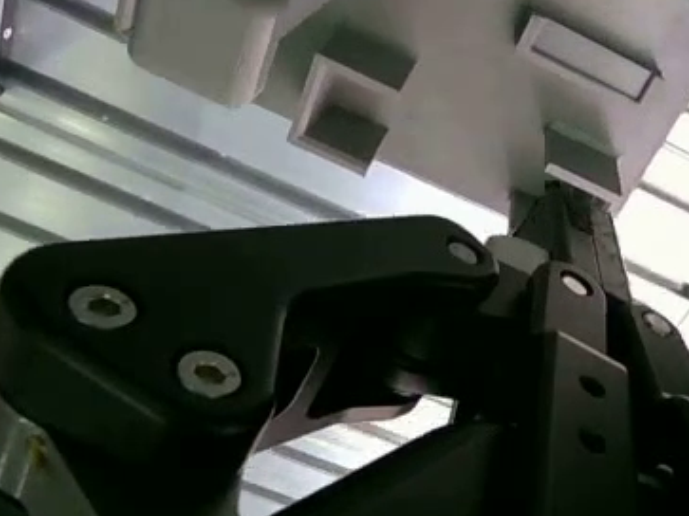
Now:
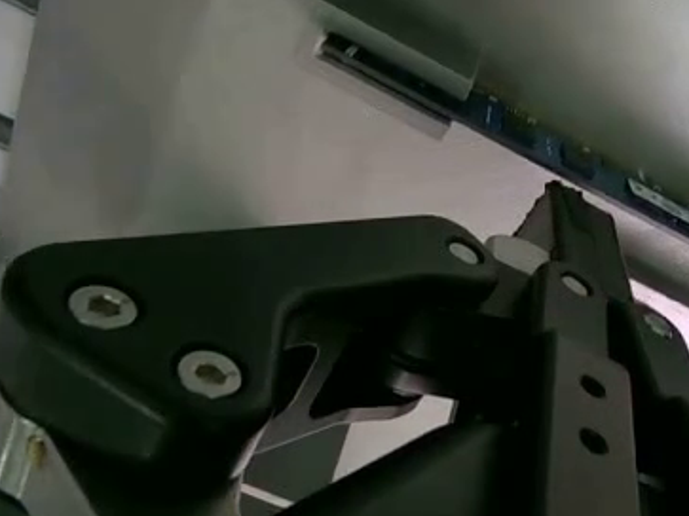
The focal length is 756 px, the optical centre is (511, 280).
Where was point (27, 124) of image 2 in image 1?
out of view
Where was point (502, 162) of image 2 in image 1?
out of view
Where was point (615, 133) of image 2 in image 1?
out of view
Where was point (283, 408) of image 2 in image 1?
on the gripper
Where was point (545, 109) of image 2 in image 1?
out of view
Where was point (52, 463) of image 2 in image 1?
on the gripper
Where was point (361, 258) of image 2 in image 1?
on the gripper
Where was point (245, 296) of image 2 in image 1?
on the gripper
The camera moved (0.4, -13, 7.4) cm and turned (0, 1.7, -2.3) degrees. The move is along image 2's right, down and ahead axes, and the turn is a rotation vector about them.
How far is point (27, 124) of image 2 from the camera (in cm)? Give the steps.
Match in image 1: out of view, so can't triangulate
Depth ≈ 18.5 cm
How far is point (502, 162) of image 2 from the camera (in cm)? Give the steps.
Match in image 1: out of view, so can't triangulate
Depth ≈ 18.5 cm
